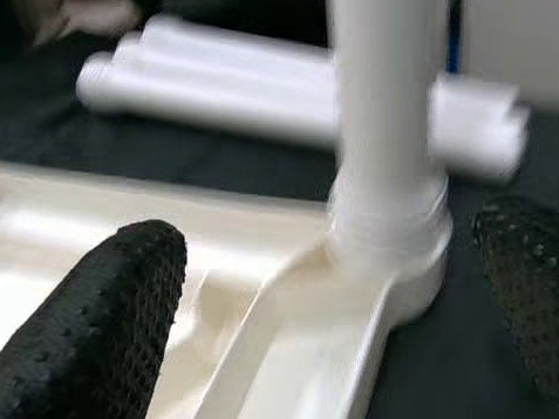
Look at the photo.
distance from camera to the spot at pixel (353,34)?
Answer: The depth is 18.1 centimetres.
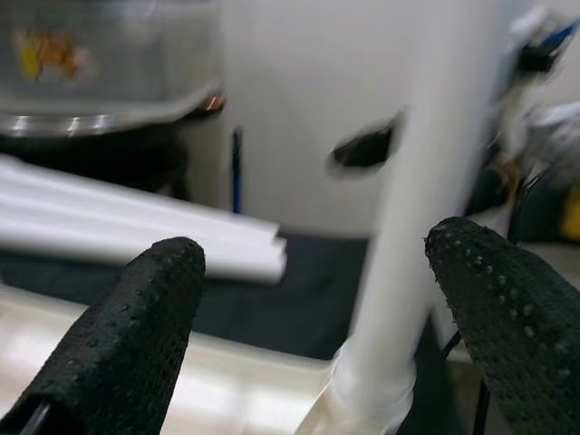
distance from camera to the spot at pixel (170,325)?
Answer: The depth is 7.4 centimetres.
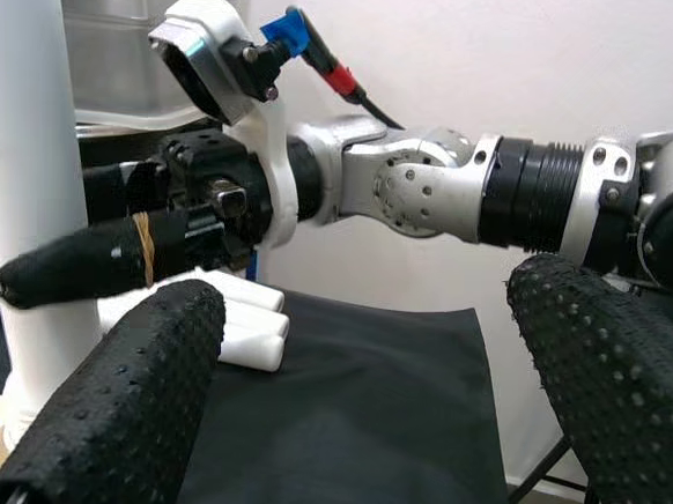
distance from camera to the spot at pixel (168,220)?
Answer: The depth is 19.6 centimetres.
